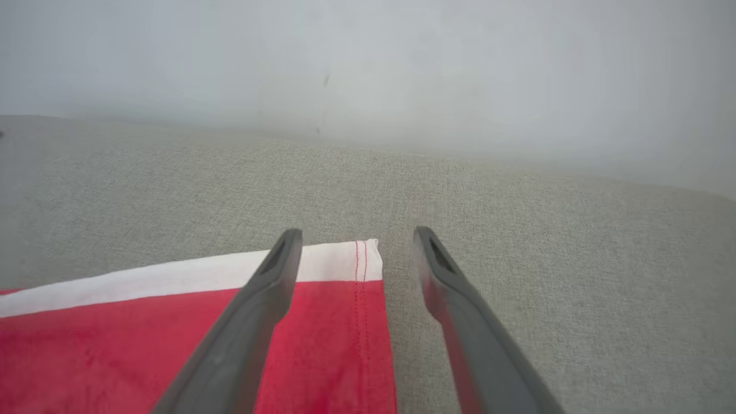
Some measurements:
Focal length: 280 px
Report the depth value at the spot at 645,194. 23.6 cm
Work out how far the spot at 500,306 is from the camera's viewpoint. 17.2 cm
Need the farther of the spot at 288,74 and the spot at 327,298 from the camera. the spot at 288,74
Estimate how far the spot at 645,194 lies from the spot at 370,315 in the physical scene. 26.6 cm
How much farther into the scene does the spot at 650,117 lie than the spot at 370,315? 13.4 cm
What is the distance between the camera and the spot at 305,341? 15.7 cm
